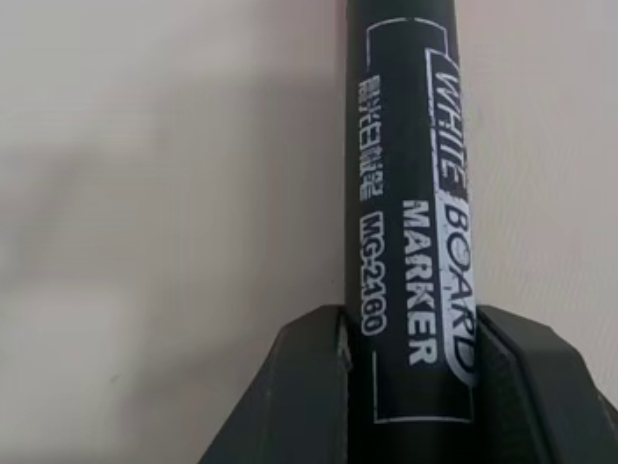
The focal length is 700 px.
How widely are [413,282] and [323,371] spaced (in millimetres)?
20

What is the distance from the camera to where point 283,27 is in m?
0.135

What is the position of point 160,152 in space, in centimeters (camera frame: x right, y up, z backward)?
(-2.5, 1.4, -12.2)

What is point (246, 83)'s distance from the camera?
0.422 feet

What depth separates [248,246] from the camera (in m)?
0.113

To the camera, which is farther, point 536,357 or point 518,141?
point 518,141

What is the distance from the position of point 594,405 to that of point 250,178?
0.071 m

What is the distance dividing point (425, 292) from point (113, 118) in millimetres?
69

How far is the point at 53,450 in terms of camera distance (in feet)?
0.323

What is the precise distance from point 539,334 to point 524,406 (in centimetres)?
1.4

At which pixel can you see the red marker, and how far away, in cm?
(408, 213), 9.2 cm

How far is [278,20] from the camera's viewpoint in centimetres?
13.6

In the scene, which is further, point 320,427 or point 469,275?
point 469,275

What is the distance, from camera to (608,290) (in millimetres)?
106

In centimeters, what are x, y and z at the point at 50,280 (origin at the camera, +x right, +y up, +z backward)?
(-4.1, -0.8, -11.2)

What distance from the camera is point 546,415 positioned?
0.212 ft

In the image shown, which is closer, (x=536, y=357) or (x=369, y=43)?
(x=536, y=357)

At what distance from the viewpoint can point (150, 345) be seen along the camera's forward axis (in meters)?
0.106
